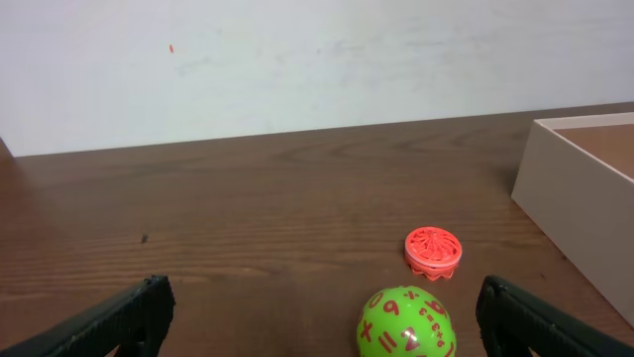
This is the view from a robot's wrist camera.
Question: Is the breadth of the orange toy smaller than 3 cm?
Answer: no

Question: please estimate depth for the green ball
Answer: about 19.7 cm

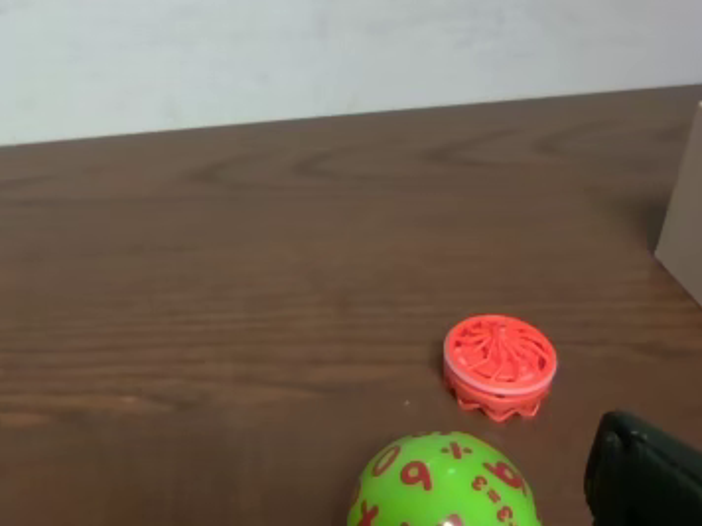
Question: please estimate depth for the green ball
Answer: about 19.7 cm

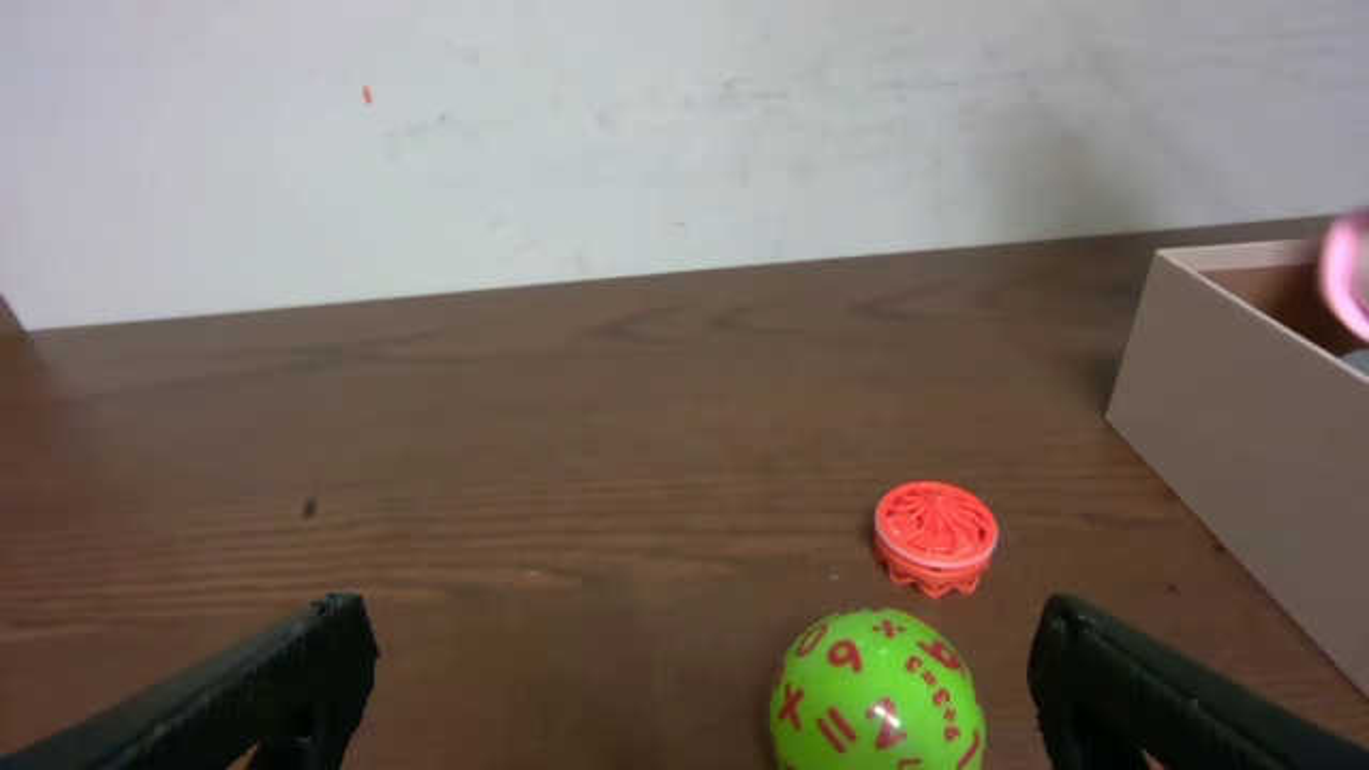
Question: please estimate depth for the green ball
Answer: about 19.6 cm

